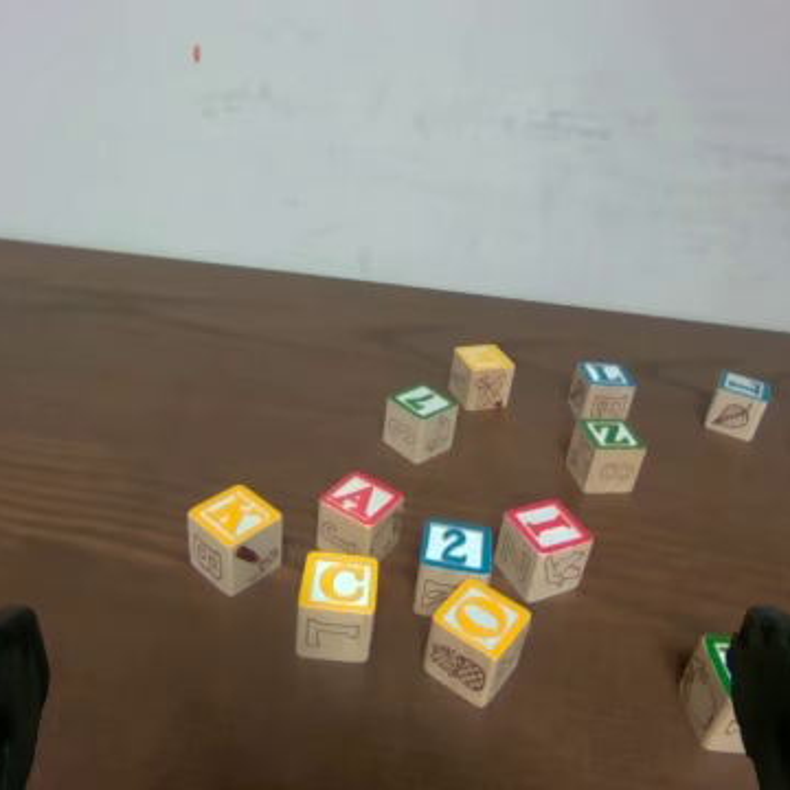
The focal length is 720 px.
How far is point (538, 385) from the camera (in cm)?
49.3
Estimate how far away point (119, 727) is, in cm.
25.3
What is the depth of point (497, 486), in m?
0.393
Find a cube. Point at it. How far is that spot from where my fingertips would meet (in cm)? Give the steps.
Where the fingertips would meet: pixel (374, 648), depth: about 9.5 cm
Cube: pixel (233, 523), depth: about 30.4 cm
Forward = object depth - fingertip depth = 30.4 - 9.5 = 20.9 cm
Right of the fingertips: about -6.2 cm
Down from the fingertips: about 2.1 cm
Straight-line distance = sqrt(forward^2 + right^2 + down^2) = sqrt(20.9^2 + (-6.2)^2 + 2.1^2) = 21.9 cm
